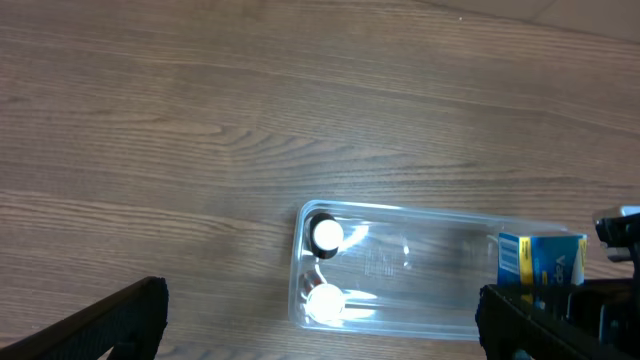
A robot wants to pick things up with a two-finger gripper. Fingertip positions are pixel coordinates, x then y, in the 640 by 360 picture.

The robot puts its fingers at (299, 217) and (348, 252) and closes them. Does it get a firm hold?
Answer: Yes

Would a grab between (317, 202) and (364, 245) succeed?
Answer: No

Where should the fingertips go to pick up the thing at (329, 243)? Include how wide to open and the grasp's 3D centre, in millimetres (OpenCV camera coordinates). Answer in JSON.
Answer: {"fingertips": [[299, 236], [346, 234]], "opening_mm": 50, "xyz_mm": [2, 59, 349]}

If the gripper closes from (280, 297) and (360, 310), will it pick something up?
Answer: Yes

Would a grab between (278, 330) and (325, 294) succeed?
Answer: No

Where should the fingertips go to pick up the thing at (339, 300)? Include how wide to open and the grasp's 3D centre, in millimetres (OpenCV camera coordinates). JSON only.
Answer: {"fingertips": [[299, 316], [343, 280]], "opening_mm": 54, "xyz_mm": [0, 113, 314]}

